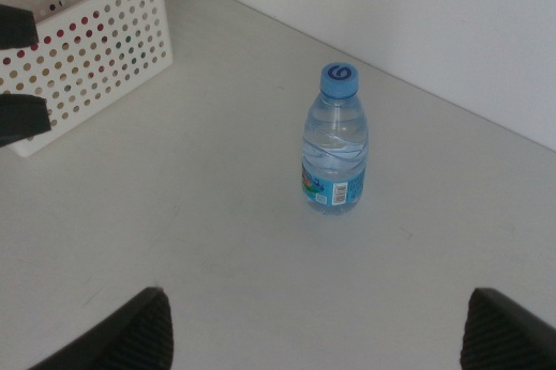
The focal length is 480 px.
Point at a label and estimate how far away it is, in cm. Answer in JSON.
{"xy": [331, 193], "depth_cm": 47.8}
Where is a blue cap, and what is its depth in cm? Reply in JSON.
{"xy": [339, 73], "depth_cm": 41.0}
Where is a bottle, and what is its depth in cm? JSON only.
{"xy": [335, 130], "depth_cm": 43.1}
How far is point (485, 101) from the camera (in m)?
0.60
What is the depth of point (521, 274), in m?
0.47
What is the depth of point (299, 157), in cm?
57.6
